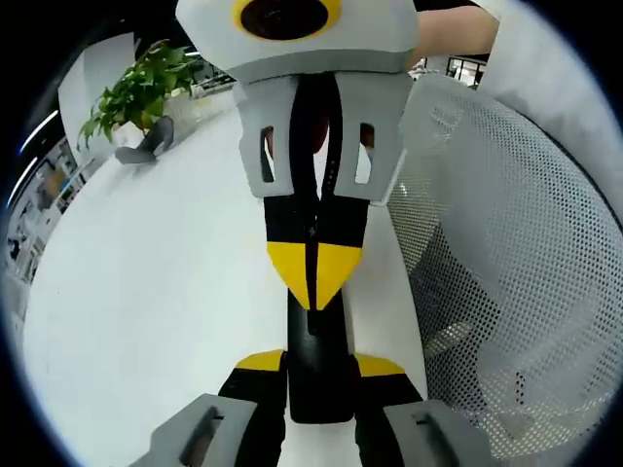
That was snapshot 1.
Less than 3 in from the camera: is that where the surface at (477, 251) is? no
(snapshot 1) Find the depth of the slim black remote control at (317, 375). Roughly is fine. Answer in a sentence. The distance from the camera to the slim black remote control at (317, 375) is 4 in.
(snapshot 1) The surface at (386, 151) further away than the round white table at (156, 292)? no
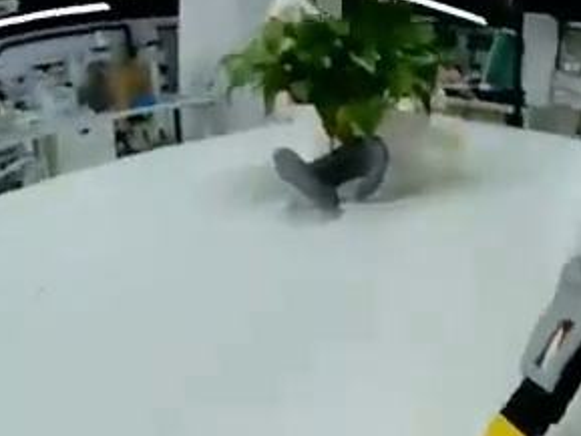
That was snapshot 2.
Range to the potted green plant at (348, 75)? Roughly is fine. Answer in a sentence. Relative to the camera, the potted green plant at (348, 75) sits at a depth of 24 in.
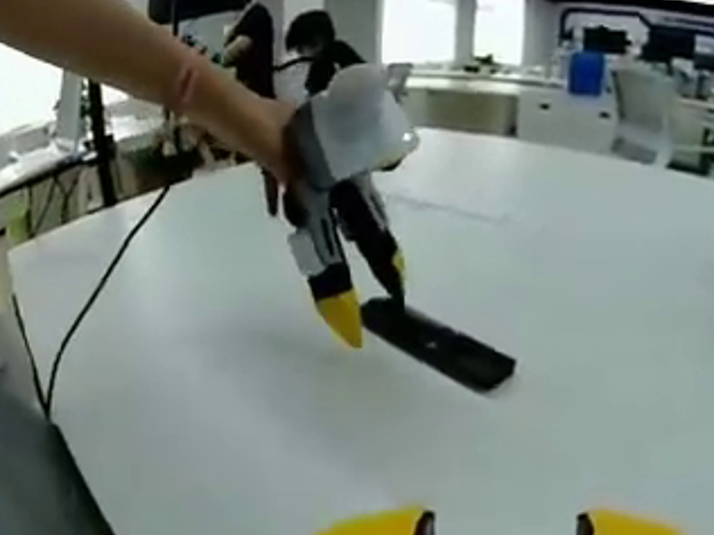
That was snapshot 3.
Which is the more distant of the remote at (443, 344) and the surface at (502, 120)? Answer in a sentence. Comparing the remote at (443, 344) with the surface at (502, 120), the object at greater depth is the surface at (502, 120).
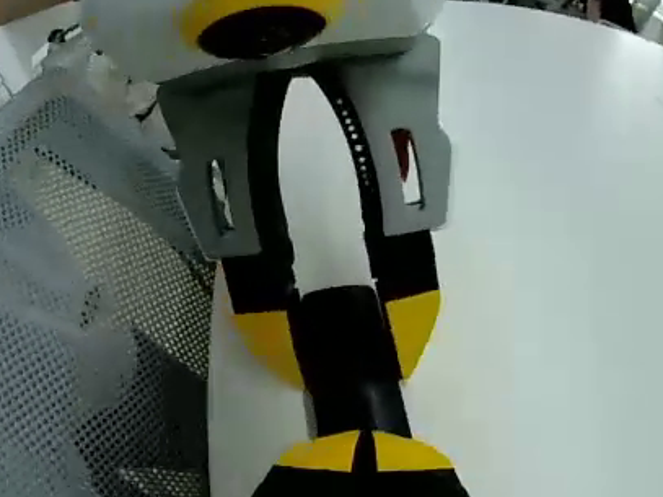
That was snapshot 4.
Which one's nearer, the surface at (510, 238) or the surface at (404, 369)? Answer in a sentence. Between the surface at (510, 238) and the surface at (404, 369), the one closer to the camera is the surface at (404, 369).
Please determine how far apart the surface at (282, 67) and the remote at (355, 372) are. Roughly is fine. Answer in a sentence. distance from the surface at (282, 67) to the remote at (355, 372) is roughly 5 in
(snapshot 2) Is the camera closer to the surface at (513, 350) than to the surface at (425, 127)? yes
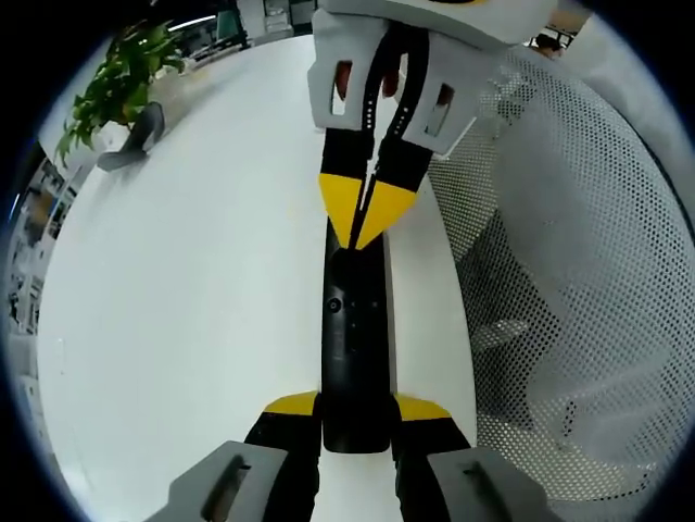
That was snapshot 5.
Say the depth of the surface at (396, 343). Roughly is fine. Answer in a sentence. The range from the camera to the surface at (396, 343) is 5 in.
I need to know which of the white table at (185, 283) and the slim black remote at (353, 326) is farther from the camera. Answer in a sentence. Comparing how far the white table at (185, 283) and the slim black remote at (353, 326) are from the camera, the farther is the white table.
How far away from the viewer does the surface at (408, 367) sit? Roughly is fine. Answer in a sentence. The z-distance from the camera to the surface at (408, 367) is 5 in.
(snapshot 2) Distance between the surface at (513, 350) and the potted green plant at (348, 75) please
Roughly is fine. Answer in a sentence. The segment joining the surface at (513, 350) and the potted green plant at (348, 75) has a length of 18 in.
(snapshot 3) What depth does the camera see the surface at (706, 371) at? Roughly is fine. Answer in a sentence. The distance from the camera to the surface at (706, 371) is 12 in.
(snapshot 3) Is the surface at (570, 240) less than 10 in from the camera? no
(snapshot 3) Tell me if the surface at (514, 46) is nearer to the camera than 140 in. no
